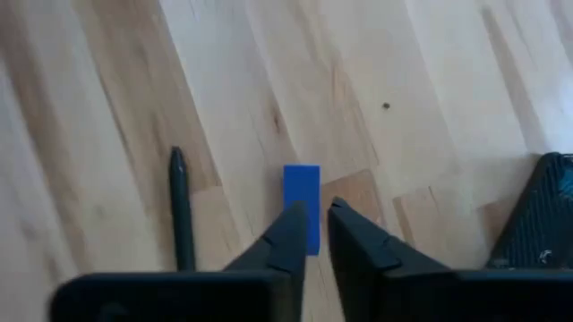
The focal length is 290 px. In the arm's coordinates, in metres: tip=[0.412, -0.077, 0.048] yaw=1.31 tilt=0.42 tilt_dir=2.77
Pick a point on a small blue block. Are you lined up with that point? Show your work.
Small blue block: pixel (303, 184)
Spot straight below the gripper: (306, 200)
Offset right in the image ≈ -0.004 m
Offset up in the image ≈ 0.009 m
Image right, in the arm's axes = (cos(yaw), sin(yaw)) = (cos(1.31), sin(1.31)) = (0.258, 0.966)
Image up, in the arm's axes = (-sin(yaw), cos(yaw)) = (-0.966, 0.258)
Move = offset right * image right + offset up * image up = -0.004 * (0.258, 0.966) + 0.009 * (-0.966, 0.258) = (-0.010, -0.002) m
Goal = tip + move = (0.412, -0.077) + (-0.010, -0.002) = (0.402, -0.079) m
Length of the move = sqrt((-0.010)^2 + (-0.002)^2) = 0.010 m
Lined up (within 0.02 m)? 0.010 < 0.02, so yes
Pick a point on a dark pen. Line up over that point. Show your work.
Dark pen: pixel (182, 215)
Spot straight below the gripper: (306, 200)
Offset right in the image ≈ -0.067 m
Offset up in the image ≈ -0.008 m
Image right, in the arm's axes = (cos(yaw), sin(yaw)) = (cos(1.31), sin(1.31)) = (0.258, 0.966)
Image up, in the arm's axes = (-sin(yaw), cos(yaw)) = (-0.966, 0.258)
Move = offset right * image right + offset up * image up = -0.067 * (0.258, 0.966) + (-0.008) * (-0.966, 0.258) = (-0.010, -0.067) m
Goal = tip + move = (0.412, -0.077) + (-0.010, -0.067) = (0.402, -0.144) m
Length of the move = sqrt((-0.010)^2 + (-0.067)^2) = 0.068 m
Lined up before the move (within 0.02 m)? 0.068 >= 0.02, so no
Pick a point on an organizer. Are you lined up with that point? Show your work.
Organizer: pixel (542, 215)
Spot straight below the gripper: (306, 200)
Offset right in the image ≈ 0.135 m
Offset up in the image ≈ -0.010 m
Image right, in the arm's axes = (cos(yaw), sin(yaw)) = (cos(1.31), sin(1.31)) = (0.258, 0.966)
Image up, in the arm's axes = (-sin(yaw), cos(yaw)) = (-0.966, 0.258)
Move = offset right * image right + offset up * image up = 0.135 * (0.258, 0.966) + (-0.010) * (-0.966, 0.258) = (0.044, 0.128) m
Goal = tip + move = (0.412, -0.077) + (0.044, 0.128) = (0.456, 0.051) m
Length of the move = sqrt(0.044^2 + 0.128^2) = 0.135 m
Lined up (within 0.02 m)? 0.135 >= 0.02, so no
